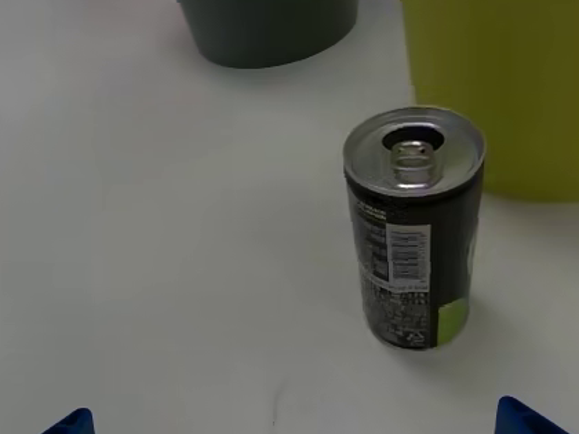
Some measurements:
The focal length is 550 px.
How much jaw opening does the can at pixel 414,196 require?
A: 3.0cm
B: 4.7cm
B
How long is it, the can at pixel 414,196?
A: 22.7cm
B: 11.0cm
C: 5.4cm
B
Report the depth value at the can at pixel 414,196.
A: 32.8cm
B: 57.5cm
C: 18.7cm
C
